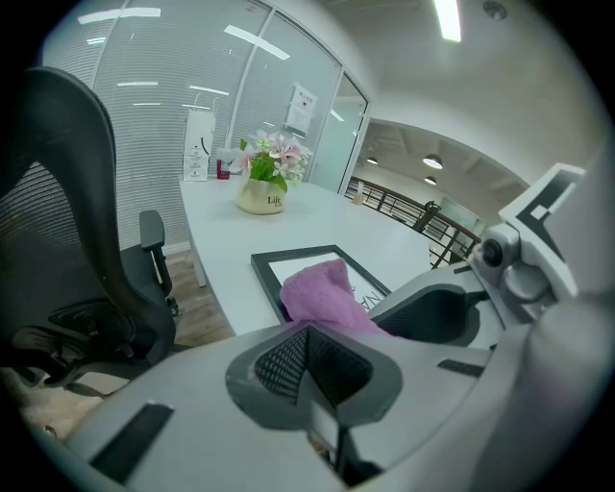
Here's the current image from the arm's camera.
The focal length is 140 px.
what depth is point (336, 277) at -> approximately 12.3 cm
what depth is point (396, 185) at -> approximately 393.6 cm
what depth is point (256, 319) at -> approximately 11.8 cm
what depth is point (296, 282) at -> approximately 11.9 cm
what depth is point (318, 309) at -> approximately 10.9 cm
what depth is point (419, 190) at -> approximately 363.0 cm
